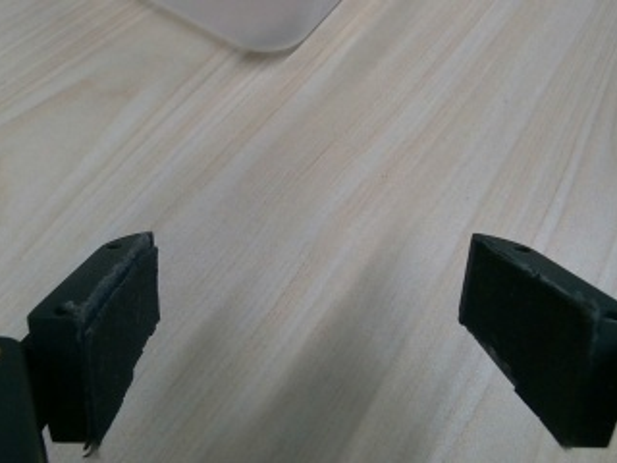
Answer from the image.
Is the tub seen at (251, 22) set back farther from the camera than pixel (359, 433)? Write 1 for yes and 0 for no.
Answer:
1
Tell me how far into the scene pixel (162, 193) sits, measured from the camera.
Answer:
Roughly 14.3 cm from the viewpoint.
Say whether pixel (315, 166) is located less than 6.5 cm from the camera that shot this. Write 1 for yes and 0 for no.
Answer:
0
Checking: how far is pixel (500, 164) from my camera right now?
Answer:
That's 16.8 cm.
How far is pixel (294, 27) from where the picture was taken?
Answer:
Looks like 17.8 cm.
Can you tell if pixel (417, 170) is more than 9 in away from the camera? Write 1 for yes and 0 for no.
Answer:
0
